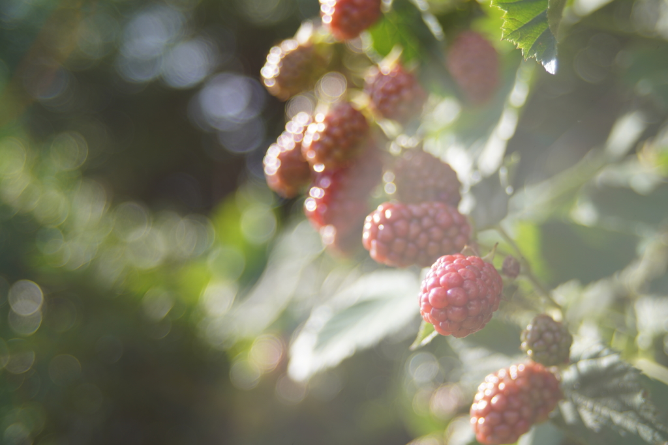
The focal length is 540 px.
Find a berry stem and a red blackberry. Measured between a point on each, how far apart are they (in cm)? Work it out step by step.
Berry stem: at (528, 269), depth ≈ 11.8 cm
Red blackberry: at (414, 233), depth ≈ 11.2 cm
Difference across the image ≈ 2.7 cm
Depth difference = 11.8 − 11.2 = 0.6 cm
Straight-line distance = √(difference across the image² + depth difference²) = √(2.7² + 0.6²) = 2.8 cm
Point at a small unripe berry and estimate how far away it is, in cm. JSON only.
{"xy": [474, 66], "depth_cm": 13.3}
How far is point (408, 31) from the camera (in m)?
0.130
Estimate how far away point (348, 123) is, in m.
0.125
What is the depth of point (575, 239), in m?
0.147
